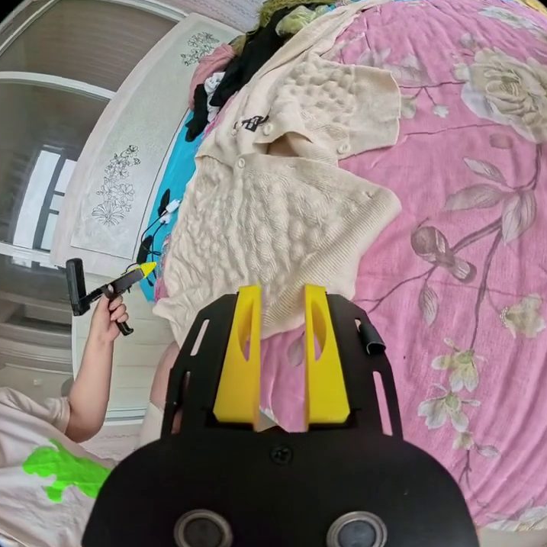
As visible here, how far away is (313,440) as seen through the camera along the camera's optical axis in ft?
0.145

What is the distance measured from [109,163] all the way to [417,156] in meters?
1.111

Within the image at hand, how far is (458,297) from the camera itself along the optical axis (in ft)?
0.366

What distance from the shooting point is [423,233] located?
0.444 ft

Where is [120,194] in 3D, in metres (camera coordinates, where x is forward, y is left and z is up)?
(0.780, 0.679, 0.360)

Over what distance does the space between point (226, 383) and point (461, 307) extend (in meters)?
0.150

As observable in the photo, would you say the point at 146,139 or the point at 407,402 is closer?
the point at 407,402

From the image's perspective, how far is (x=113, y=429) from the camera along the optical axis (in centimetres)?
83.8

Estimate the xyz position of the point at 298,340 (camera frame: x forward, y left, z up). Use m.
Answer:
(0.199, -0.024, -0.065)

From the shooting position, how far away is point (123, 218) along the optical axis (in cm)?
80.4

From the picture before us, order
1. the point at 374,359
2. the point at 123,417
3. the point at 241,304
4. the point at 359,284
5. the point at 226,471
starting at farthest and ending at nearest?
the point at 123,417 > the point at 359,284 > the point at 241,304 > the point at 374,359 > the point at 226,471

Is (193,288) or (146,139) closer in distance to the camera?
(193,288)

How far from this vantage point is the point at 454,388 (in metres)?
0.099

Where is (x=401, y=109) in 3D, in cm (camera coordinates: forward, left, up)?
(17.1, -13.9, 18.4)

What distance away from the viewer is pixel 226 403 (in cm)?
5.9

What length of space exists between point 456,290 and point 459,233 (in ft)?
0.134

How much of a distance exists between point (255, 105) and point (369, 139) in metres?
0.308

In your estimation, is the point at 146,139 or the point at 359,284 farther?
the point at 146,139

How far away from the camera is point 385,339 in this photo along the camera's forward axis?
144 millimetres

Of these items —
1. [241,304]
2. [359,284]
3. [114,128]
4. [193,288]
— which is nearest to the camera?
[241,304]

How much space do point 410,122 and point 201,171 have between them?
19.04 inches

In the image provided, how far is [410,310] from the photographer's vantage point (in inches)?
5.31

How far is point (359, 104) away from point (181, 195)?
2.004ft
